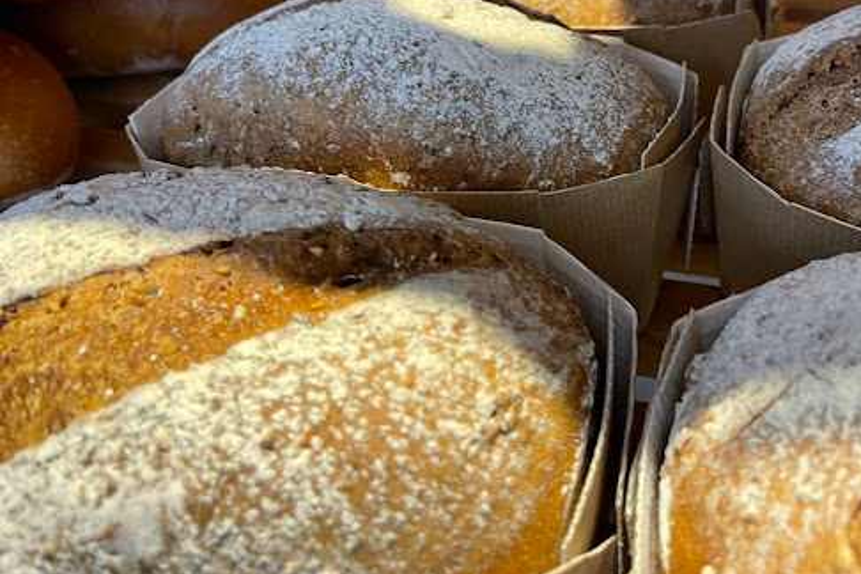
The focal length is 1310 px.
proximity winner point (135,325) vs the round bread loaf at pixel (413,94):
point (135,325)
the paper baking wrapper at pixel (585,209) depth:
42 cm
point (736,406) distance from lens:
32 cm
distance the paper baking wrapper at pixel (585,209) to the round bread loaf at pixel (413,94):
7 cm
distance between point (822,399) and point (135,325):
17 cm
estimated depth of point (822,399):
31 cm
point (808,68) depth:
45 cm
